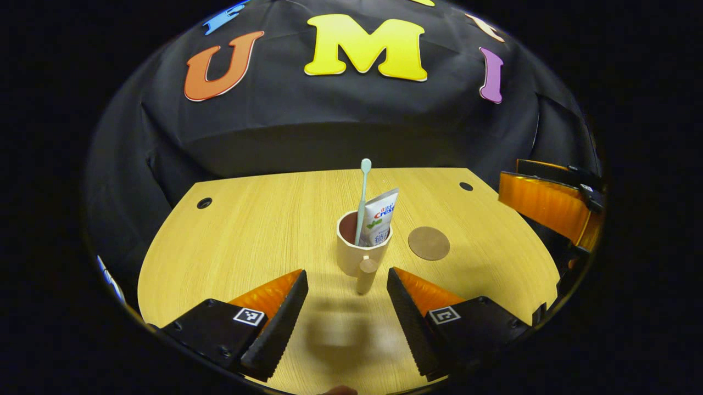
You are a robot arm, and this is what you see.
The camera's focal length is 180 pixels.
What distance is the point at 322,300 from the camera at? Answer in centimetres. 23.2 centimetres
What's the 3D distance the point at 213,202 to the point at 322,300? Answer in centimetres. 44.1 centimetres
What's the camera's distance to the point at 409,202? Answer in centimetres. 45.1 centimetres
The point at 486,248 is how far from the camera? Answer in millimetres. 310 millimetres
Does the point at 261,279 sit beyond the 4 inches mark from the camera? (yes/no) Yes
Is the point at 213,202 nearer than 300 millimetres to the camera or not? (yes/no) No
